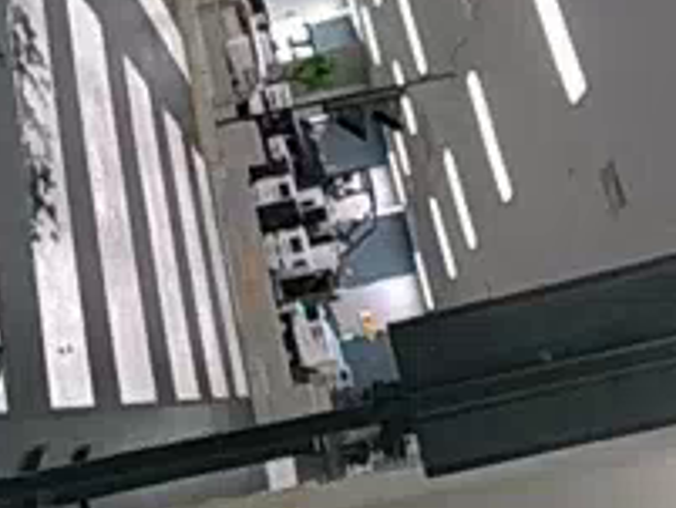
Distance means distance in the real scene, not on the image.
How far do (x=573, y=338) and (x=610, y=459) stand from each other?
0.859 metres

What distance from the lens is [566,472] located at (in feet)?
7.324

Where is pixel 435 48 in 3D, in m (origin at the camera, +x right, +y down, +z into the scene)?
(1.045, -2.262, 8.065)

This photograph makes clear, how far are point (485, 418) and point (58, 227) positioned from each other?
6.440 feet

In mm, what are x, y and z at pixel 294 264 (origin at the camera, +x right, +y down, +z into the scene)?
(-620, 125, 9876)

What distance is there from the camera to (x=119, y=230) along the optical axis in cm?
365.9

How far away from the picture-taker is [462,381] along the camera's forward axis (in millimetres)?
1561

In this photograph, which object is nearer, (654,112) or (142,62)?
(654,112)

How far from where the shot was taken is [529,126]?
5.685m

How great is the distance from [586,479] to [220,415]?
3381 mm

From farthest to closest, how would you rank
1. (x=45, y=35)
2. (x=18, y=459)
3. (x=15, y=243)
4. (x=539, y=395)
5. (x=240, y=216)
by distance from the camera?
(x=240, y=216) > (x=45, y=35) > (x=15, y=243) > (x=18, y=459) > (x=539, y=395)

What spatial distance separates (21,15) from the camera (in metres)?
2.921

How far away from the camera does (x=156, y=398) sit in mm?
3763

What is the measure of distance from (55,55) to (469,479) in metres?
2.525

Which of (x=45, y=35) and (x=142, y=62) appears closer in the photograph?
(x=45, y=35)

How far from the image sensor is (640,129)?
3889 millimetres

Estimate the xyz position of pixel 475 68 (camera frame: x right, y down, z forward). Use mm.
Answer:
(1242, -1709, 6806)

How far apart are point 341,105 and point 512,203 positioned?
6.300 feet

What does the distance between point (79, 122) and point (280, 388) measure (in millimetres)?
4427

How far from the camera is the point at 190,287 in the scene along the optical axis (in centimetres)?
508.7

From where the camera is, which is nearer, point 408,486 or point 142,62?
point 408,486

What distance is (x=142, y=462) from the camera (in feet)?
5.089

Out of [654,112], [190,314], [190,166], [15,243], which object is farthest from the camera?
[190,166]
